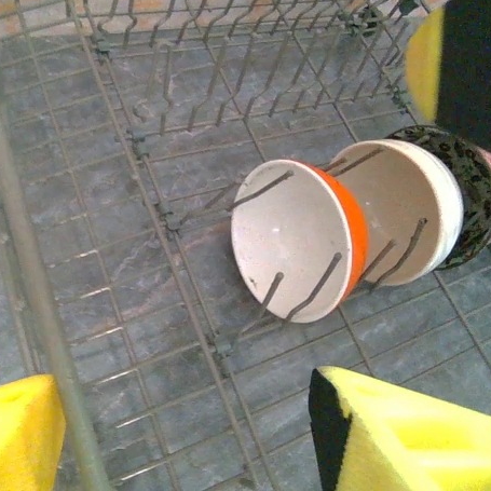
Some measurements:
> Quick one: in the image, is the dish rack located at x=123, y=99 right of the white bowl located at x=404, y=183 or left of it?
Left.
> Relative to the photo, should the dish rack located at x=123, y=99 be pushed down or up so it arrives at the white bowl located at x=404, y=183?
Down.
